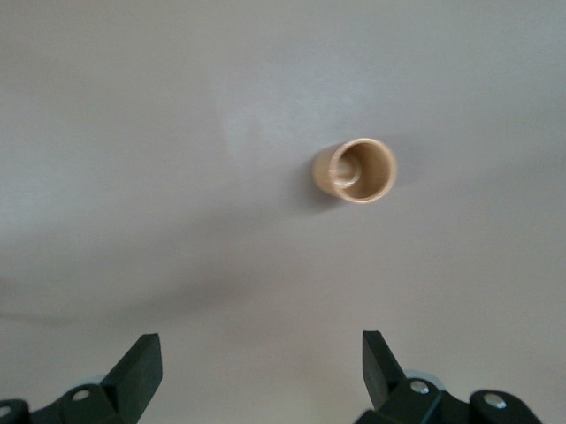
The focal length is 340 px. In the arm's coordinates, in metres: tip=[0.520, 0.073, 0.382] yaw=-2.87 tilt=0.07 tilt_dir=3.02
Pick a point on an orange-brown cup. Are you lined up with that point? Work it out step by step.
Orange-brown cup: pixel (355, 171)
Spot straight below the gripper: (259, 217)
Offset right in the image ≈ 0.145 m
Offset up in the image ≈ 0.070 m
Image right, in the arm's axes = (cos(yaw), sin(yaw)) = (cos(-2.87), sin(-2.87)) = (-0.963, -0.268)
Image up, in the arm's axes = (-sin(yaw), cos(yaw)) = (0.268, -0.963)
Move = offset right × image right + offset up × image up = 0.145 × (-0.963, -0.268) + 0.070 × (0.268, -0.963) = (-0.121, -0.106) m
Target = tip + move = (0.520, 0.073) + (-0.121, -0.106) = (0.399, -0.033) m
Length of the move = √((-0.121)² + (-0.106)²) = 0.161 m
Lined up (within 0.02 m)? 0.161 ≥ 0.02, so no
